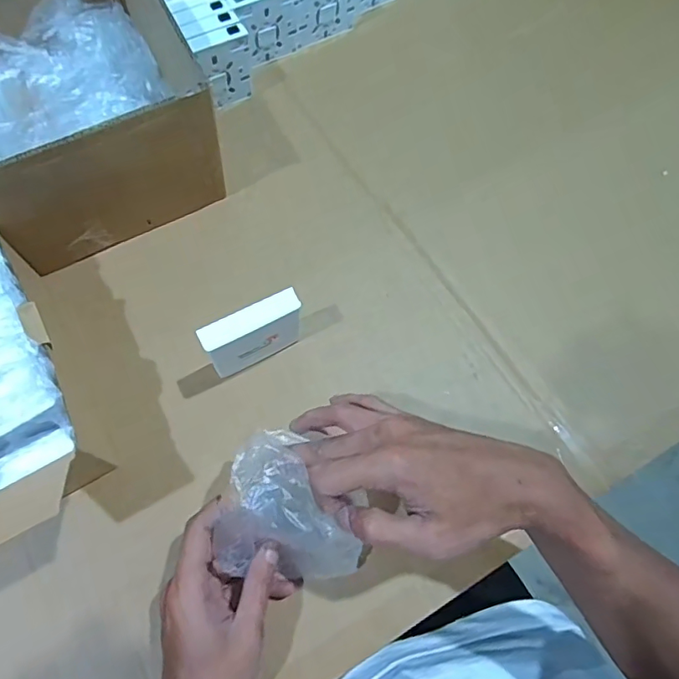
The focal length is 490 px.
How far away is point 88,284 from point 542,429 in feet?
1.524

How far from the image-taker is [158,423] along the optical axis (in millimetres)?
439

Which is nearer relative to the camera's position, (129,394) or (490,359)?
(129,394)

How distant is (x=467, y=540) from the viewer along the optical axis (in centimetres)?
28.4

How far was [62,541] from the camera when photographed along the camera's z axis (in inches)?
15.51

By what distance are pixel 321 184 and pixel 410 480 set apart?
36.9 cm

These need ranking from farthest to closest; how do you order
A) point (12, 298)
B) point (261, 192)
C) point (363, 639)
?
point (261, 192)
point (363, 639)
point (12, 298)

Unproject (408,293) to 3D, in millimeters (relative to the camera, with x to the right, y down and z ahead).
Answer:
(69, -48, 513)

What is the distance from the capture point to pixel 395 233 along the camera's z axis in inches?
21.20

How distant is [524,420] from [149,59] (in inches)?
22.41

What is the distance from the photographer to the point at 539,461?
12.15 inches

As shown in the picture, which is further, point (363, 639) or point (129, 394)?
point (129, 394)

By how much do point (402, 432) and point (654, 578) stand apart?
172 mm

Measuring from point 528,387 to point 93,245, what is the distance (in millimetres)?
454

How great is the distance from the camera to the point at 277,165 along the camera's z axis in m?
0.557

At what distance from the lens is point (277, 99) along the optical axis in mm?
594

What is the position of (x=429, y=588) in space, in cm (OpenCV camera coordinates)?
(6.8, 19.5, 40.4)

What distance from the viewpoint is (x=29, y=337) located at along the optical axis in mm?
352

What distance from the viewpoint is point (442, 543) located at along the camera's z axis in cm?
28.2

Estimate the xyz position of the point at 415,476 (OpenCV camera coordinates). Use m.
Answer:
(0.042, 0.078, 0.290)

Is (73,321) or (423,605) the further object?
(73,321)

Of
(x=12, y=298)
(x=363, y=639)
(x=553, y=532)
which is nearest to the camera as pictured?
(x=553, y=532)

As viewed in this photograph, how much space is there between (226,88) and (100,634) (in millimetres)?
561
